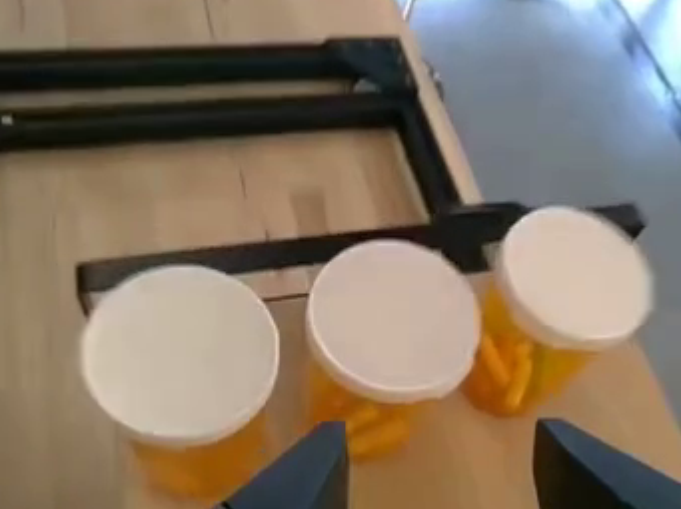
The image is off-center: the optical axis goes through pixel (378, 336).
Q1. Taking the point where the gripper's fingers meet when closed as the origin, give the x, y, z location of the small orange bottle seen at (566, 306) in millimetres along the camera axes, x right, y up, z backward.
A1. 37, 27, -68

